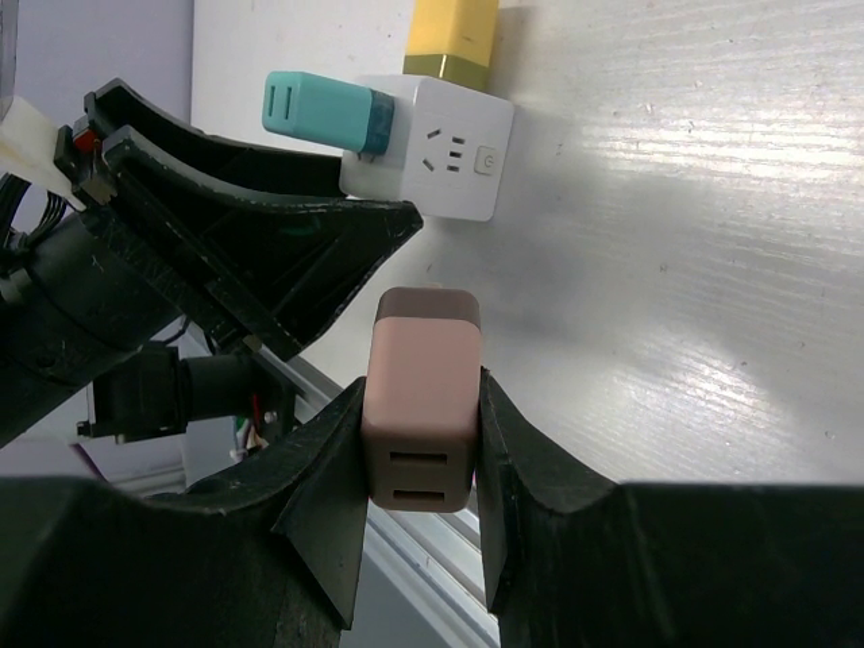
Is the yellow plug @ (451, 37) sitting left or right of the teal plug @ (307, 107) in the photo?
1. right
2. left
1. right
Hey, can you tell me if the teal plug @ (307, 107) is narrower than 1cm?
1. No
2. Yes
1. No
